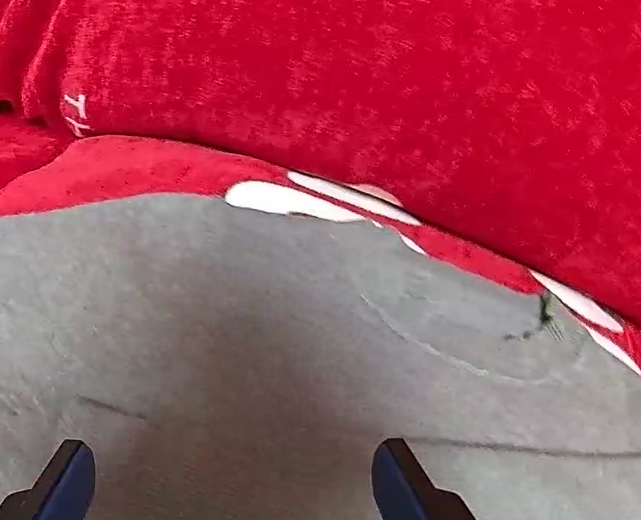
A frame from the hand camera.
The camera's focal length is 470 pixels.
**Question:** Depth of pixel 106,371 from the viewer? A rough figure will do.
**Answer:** 7 inches

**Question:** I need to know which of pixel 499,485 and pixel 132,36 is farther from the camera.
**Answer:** pixel 132,36

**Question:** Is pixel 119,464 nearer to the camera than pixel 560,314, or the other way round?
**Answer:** pixel 119,464

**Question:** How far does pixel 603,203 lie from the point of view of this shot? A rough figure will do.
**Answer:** 10 inches

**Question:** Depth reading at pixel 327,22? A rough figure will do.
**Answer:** 10 inches

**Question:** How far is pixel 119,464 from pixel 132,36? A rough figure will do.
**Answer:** 10 inches

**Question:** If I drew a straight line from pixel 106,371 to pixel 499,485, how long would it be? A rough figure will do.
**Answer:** 7 inches

